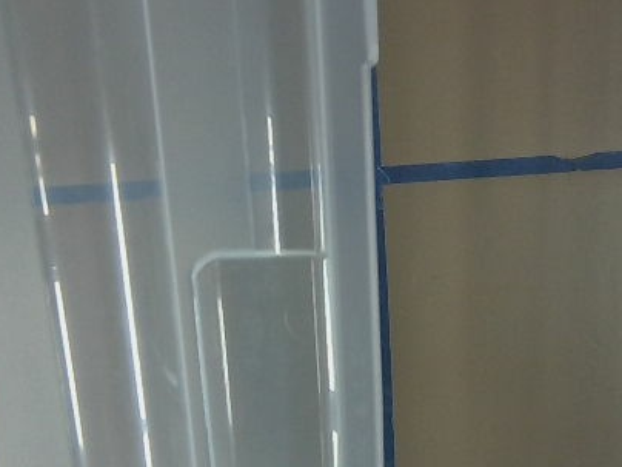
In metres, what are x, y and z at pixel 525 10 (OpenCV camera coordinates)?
(0.114, -0.119, 0.379)

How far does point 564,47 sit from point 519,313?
5.99 inches

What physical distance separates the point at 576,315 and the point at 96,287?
0.278 meters

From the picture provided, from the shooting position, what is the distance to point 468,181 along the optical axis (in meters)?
0.398

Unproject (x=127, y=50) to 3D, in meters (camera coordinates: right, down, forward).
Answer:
(-0.094, -0.094, 0.385)

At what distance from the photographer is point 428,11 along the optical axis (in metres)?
0.379

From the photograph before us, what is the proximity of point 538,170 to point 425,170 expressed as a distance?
0.210 feet

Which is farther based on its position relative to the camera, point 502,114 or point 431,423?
point 431,423

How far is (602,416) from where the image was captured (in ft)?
1.401

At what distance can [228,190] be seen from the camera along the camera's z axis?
0.399 meters

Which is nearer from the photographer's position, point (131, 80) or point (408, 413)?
point (131, 80)

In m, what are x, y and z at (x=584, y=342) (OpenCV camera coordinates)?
(0.165, 0.066, 0.417)

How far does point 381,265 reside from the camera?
40.8 centimetres

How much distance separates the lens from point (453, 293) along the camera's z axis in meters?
0.411

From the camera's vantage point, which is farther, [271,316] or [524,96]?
[271,316]

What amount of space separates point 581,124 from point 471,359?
0.150 meters

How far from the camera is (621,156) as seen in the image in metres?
0.394

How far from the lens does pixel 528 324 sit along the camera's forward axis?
41.5 centimetres

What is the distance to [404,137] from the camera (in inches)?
15.47

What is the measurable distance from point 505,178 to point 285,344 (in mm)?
158

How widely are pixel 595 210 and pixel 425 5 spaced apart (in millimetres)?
149
